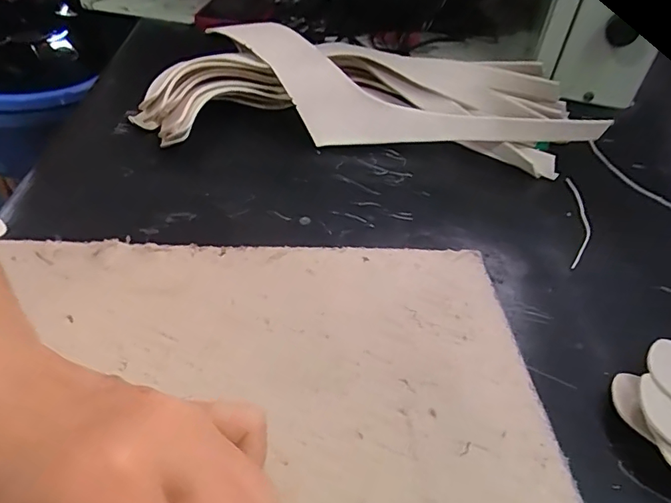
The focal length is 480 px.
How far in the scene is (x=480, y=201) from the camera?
15.58 inches

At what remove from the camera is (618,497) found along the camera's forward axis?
0.723 feet

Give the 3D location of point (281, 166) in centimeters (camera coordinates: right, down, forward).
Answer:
(-4.5, -7.2, 40.4)

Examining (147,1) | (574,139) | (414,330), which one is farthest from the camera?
(147,1)

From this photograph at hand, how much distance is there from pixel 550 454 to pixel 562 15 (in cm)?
52.8

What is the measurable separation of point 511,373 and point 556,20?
1.658 feet

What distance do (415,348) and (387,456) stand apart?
0.192 feet

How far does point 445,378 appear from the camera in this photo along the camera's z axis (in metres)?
0.229

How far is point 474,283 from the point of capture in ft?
0.904

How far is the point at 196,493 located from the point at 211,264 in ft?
0.494

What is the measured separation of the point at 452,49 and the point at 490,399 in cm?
47.7

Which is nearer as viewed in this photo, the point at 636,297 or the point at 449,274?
the point at 449,274

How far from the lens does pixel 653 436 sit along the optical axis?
0.754 ft

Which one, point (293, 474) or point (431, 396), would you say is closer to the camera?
point (293, 474)

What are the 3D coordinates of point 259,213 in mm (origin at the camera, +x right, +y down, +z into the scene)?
(-55, -27, 346)

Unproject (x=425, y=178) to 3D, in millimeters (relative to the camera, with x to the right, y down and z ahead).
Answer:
(75, -60, 400)

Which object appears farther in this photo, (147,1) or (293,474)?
(147,1)

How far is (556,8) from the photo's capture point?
551mm

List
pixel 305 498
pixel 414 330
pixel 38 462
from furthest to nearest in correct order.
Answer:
pixel 414 330
pixel 305 498
pixel 38 462

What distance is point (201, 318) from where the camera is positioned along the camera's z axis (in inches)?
9.47

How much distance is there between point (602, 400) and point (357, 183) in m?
0.220

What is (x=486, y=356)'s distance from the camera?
0.239 m

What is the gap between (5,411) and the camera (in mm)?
129
